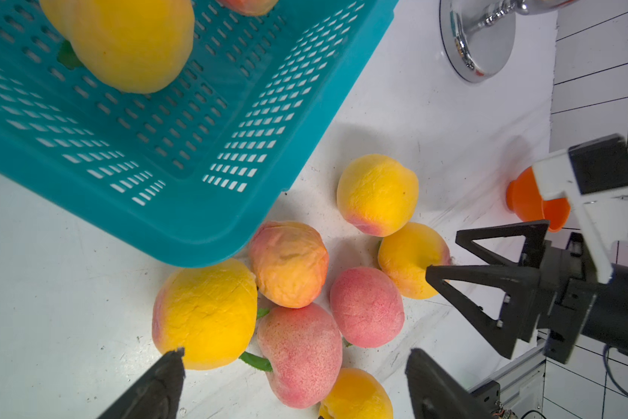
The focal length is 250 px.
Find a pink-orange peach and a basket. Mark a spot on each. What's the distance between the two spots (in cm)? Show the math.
Pink-orange peach: at (298, 334), depth ≈ 20.4 cm
Basket: at (173, 166), depth ≈ 20.7 cm
Difference across the image ≈ 16.3 cm
Depth difference = 20.7 − 20.4 = 0.3 cm
Distance = √(difference across the image² + depth difference²) = √(16.3² + 0.3²) = 16.3 cm
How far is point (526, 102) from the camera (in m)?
0.448
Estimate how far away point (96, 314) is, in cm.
19.5
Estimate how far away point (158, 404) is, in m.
0.082
